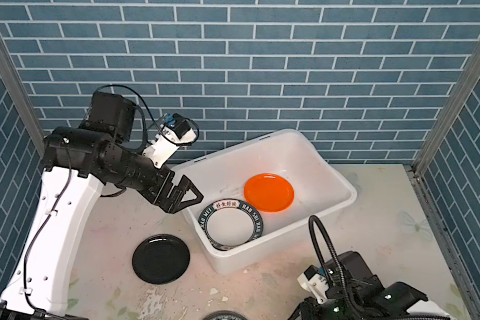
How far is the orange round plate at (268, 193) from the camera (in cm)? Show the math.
Edge pixels: (242, 193), (294, 193)
True size ≈ 15.4 cm
Size in pixels = 294 - 242 = 52 px
Focal length ≈ 380 px
Depth = focal length × true size / size in pixels = 380 × 15.4 / 52 = 112.5 cm
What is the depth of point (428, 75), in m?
1.028
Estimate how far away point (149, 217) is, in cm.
110.5
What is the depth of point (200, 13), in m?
0.895
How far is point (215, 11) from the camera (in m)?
0.891
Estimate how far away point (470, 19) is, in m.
0.917
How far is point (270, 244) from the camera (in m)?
0.886
